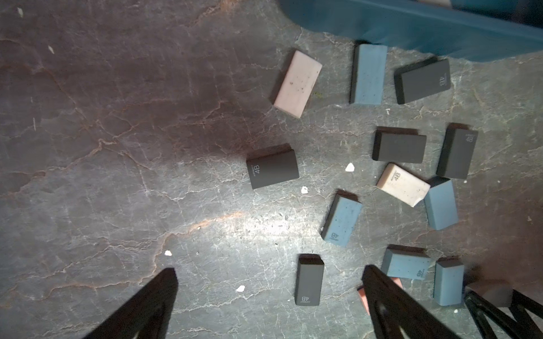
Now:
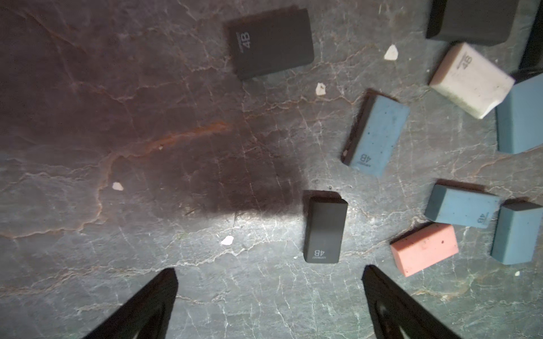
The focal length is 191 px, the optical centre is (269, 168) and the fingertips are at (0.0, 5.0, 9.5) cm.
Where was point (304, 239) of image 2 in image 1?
[295, 287]
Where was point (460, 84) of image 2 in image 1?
[394, 189]
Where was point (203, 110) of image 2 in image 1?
[228, 204]
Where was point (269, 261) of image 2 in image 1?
[270, 303]
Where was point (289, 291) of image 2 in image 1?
[284, 325]
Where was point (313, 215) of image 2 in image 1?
[300, 272]
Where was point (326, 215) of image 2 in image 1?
[309, 272]
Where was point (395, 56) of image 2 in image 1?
[352, 169]
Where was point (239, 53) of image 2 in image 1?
[253, 176]
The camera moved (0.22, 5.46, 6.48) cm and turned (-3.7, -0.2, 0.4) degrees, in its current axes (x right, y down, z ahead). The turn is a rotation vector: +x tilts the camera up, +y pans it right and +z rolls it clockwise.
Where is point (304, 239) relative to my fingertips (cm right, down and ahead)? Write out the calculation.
Same point in image 1: (295, 287)
Lens distortion: small, but non-square pixels can throw off triangulation
Estimated depth ≈ 14.4 cm
Right of the camera ≈ 2.6 cm
Down from the camera ≈ 5.0 cm
Offset = (right, down, depth) - fingertips = (2.6, 5.0, 14.4) - (0.0, 5.0, 9.5) = (2.6, 0.0, 4.9) cm
Between the fingers? no
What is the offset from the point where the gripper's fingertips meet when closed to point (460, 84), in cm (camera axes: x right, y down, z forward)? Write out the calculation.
Same point in image 1: (394, 189)
Lens distortion: small, but non-square pixels can throw off triangulation
Estimated depth ≈ 11.7 cm
Right of the camera ≈ 11.8 cm
Down from the camera ≈ -4.8 cm
Offset = (right, down, depth) - fingertips = (11.8, -4.8, 11.7) - (0.0, 5.0, 9.5) = (11.8, -9.8, 2.2) cm
Between the fingers? no
